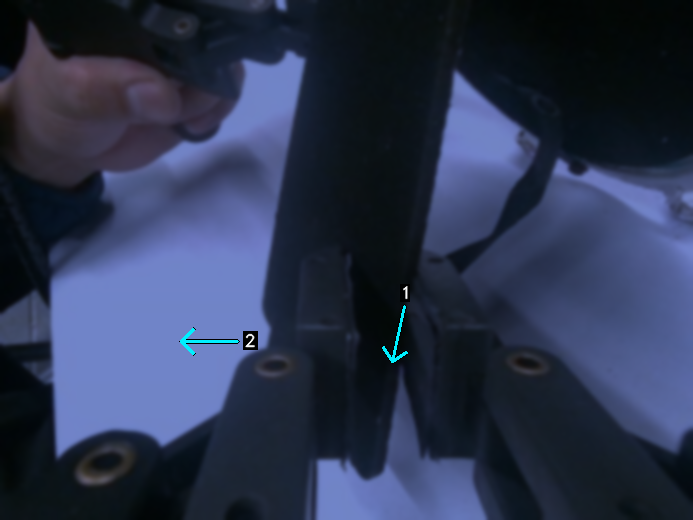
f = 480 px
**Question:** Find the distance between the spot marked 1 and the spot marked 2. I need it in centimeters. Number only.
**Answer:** 13

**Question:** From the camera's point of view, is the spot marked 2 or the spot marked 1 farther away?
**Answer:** spot marked 2

